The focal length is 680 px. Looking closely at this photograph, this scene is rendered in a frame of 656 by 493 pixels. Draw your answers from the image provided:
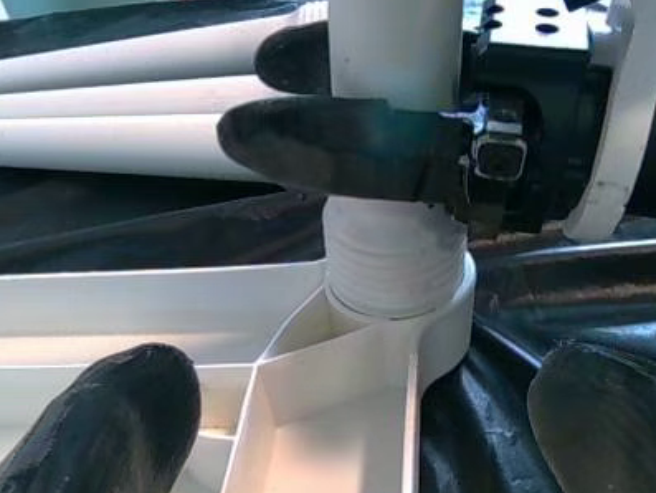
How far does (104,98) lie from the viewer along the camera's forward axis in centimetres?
44.1

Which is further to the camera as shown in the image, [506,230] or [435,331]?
[435,331]

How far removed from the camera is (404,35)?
180 millimetres

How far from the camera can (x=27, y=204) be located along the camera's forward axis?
17.22 inches

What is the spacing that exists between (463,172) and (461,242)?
64 mm

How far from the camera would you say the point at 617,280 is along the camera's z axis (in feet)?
0.991

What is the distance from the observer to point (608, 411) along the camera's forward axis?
81 millimetres

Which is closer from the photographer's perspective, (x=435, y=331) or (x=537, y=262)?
(x=435, y=331)

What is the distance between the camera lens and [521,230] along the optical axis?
20.2 centimetres

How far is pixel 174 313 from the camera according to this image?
30.9cm

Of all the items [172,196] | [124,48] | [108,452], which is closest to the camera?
[108,452]

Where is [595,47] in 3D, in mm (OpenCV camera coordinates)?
(67, -49, 170)

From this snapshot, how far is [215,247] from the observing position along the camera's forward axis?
0.366 metres

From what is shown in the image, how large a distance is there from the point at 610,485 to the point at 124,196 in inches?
15.02

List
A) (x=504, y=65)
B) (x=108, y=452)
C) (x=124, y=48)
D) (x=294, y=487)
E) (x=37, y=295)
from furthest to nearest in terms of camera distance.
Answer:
1. (x=124, y=48)
2. (x=37, y=295)
3. (x=294, y=487)
4. (x=504, y=65)
5. (x=108, y=452)

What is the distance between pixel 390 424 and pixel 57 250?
0.247 m

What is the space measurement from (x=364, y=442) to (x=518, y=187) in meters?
0.106

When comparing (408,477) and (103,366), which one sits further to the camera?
(408,477)

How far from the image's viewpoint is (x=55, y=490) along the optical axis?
6.2cm

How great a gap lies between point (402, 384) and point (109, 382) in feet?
0.589

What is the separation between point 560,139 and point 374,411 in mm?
120

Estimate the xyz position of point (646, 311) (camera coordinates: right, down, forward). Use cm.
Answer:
(13.7, 2.9, 28.4)

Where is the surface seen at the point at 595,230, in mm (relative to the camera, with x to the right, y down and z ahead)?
(74, -4, 185)
